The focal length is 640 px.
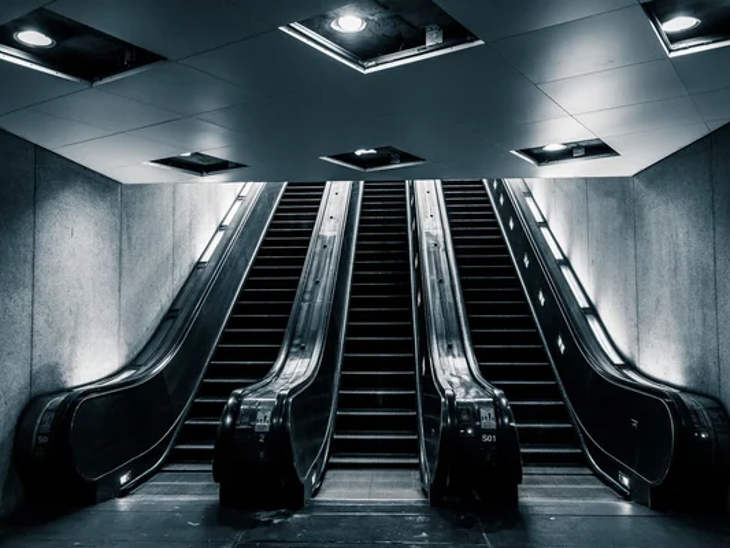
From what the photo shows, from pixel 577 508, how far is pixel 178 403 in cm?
407

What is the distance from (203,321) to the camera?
305 inches

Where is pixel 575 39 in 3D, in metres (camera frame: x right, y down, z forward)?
(1.03, -1.15, 3.13)

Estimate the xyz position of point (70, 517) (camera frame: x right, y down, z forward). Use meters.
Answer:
(-2.20, 1.81, 4.75)

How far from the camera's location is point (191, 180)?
6592 mm

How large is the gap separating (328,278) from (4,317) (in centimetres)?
434

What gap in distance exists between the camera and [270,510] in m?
4.94

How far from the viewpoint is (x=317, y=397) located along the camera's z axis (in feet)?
20.4

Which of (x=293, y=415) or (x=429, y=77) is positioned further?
(x=293, y=415)

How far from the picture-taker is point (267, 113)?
433cm

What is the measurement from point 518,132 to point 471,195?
7.67 metres

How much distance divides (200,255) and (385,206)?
410cm

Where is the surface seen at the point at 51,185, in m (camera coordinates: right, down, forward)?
(-2.60, -0.73, 5.28)

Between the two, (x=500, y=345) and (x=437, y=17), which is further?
(x=500, y=345)

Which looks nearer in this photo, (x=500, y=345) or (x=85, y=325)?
(x=85, y=325)

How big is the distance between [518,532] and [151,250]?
5055 millimetres

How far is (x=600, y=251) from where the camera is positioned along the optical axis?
7.50m

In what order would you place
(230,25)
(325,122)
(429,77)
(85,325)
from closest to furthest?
1. (230,25)
2. (429,77)
3. (325,122)
4. (85,325)

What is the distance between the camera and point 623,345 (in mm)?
6748

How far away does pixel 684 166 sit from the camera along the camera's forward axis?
17.7 feet

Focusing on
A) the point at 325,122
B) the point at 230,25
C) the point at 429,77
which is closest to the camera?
the point at 230,25

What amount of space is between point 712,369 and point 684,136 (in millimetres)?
1823

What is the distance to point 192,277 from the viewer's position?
29.0 feet
